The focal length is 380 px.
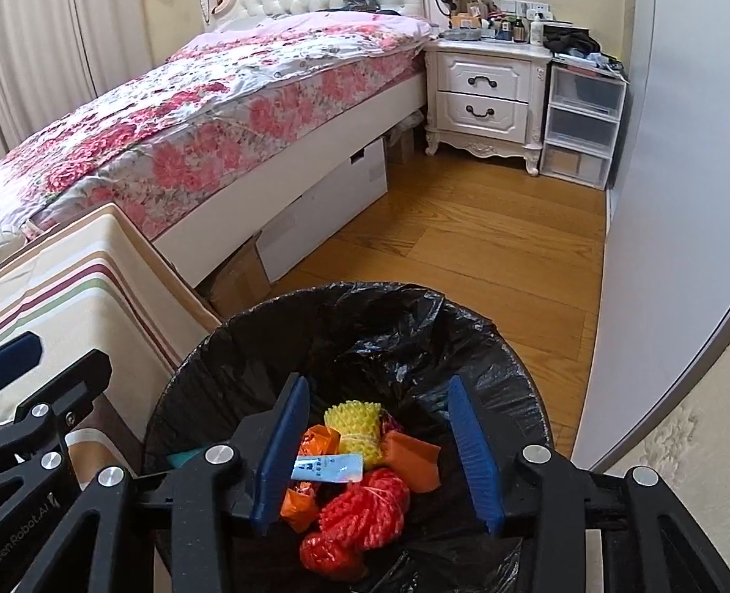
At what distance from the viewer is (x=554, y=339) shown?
90.4 centimetres

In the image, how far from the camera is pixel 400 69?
4.164 ft

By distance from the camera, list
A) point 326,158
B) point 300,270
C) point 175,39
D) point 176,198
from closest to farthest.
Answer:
point 176,198 → point 326,158 → point 300,270 → point 175,39

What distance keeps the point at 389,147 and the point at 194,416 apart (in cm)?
142.1

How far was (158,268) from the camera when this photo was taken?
0.384m

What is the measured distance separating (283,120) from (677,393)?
0.991m

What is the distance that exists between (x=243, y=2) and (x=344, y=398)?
8.881 ft

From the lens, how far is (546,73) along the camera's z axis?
1197mm

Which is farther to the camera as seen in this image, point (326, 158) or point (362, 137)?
point (362, 137)

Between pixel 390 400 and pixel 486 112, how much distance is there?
4.851ft

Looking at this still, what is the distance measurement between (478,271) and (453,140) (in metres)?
0.783

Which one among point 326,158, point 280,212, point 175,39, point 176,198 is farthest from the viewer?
point 175,39

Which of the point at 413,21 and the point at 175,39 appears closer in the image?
the point at 413,21

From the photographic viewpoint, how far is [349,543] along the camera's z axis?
226 millimetres

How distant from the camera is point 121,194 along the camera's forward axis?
0.586 meters

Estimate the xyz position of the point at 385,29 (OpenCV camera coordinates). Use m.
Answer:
(0.067, -0.999, 1.156)

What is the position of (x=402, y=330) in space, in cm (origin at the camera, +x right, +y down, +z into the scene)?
(3.0, 2.7, 30.1)

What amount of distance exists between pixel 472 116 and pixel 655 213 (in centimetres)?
108.1

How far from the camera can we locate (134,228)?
35.3 centimetres

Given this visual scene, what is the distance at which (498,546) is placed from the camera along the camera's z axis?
164 millimetres

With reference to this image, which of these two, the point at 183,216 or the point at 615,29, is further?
the point at 615,29

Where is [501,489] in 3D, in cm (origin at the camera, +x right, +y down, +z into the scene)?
(2.8, 4.0, 6.7)

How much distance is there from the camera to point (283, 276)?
46.65 inches
